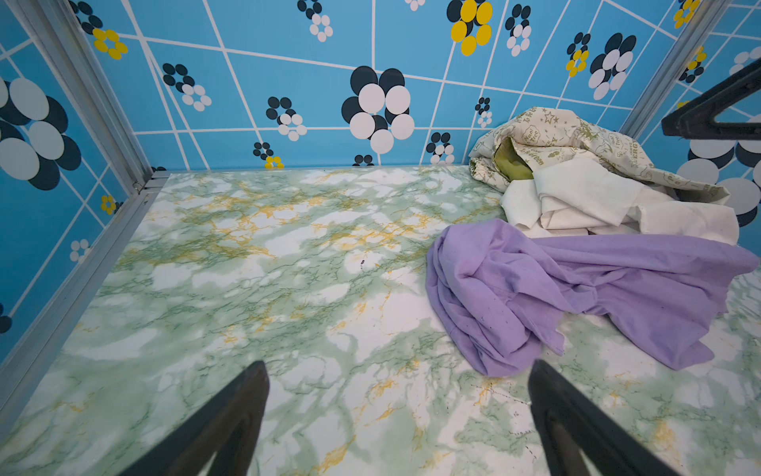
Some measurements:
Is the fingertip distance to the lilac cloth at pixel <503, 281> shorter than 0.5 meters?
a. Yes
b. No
a
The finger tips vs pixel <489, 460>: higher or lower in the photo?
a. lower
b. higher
b
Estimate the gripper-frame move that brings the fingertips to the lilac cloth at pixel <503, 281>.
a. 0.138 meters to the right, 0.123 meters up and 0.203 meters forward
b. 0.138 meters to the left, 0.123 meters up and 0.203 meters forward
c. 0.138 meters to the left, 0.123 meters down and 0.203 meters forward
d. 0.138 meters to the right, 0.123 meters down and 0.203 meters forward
d
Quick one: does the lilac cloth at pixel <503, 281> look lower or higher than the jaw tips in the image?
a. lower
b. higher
b
